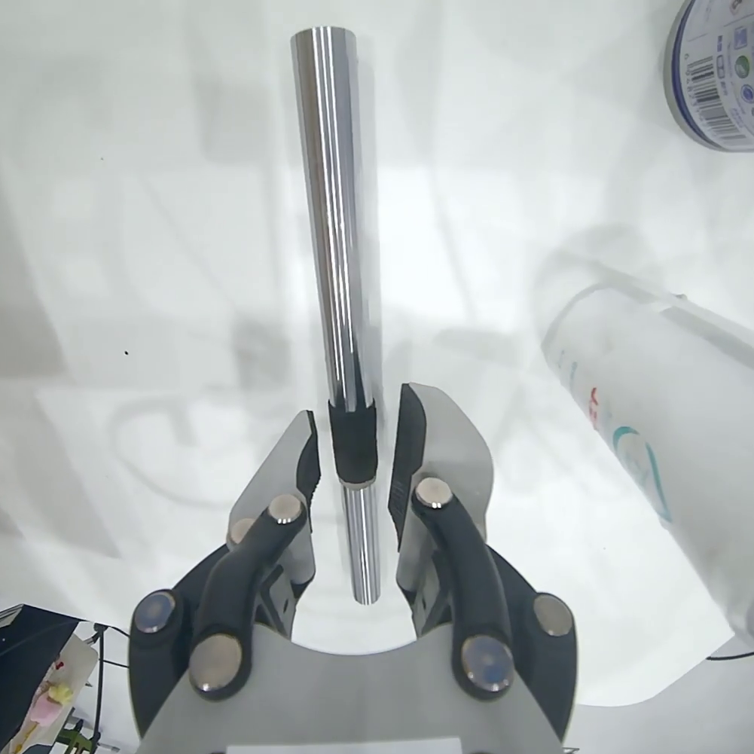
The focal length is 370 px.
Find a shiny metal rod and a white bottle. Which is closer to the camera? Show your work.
Shiny metal rod: pixel (334, 226), depth ≈ 9.8 cm
White bottle: pixel (651, 422), depth ≈ 6.8 cm
Compare the depths: 6.8 < 9.8
Answer: white bottle
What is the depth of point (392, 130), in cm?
9.7
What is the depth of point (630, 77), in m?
0.083
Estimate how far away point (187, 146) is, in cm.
10.5
